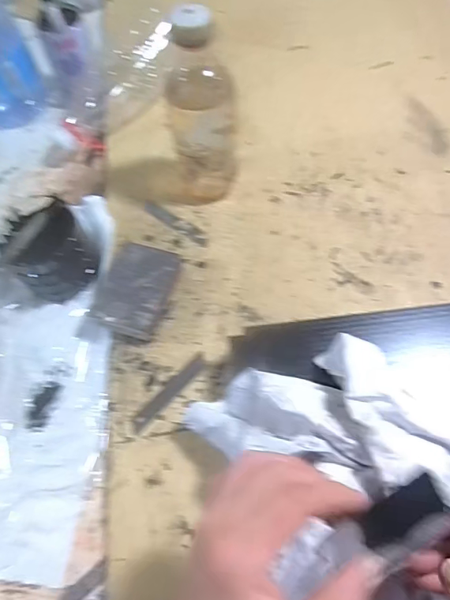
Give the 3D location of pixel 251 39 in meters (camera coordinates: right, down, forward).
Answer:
(0.041, -0.404, 0.726)

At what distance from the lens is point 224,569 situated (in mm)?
207

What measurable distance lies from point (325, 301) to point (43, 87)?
52.1 centimetres

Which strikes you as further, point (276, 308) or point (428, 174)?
point (428, 174)

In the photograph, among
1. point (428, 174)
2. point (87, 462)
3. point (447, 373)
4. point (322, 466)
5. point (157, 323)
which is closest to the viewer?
point (322, 466)

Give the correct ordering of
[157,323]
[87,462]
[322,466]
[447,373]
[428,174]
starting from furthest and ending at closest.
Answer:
[428,174]
[157,323]
[87,462]
[447,373]
[322,466]

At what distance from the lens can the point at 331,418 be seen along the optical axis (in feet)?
1.148

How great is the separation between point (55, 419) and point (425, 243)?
451 mm

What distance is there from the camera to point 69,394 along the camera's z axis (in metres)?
0.492

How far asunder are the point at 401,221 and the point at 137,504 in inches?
16.73

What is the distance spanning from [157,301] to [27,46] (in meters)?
0.443

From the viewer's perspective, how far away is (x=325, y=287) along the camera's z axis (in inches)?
20.33

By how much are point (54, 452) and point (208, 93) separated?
0.391 metres

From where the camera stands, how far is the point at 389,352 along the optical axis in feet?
1.408

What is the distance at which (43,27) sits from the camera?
608 mm

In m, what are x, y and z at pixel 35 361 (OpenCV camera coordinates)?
(-0.207, 0.067, 0.508)

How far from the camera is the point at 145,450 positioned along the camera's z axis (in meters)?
0.444

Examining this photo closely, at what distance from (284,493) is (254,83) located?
23.46 inches

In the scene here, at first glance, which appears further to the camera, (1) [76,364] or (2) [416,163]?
(2) [416,163]

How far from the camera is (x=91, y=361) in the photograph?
0.505 m

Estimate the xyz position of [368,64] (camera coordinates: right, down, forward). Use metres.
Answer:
(0.214, -0.353, 0.699)

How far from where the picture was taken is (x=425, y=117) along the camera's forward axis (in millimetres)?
640

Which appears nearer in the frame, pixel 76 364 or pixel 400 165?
pixel 76 364
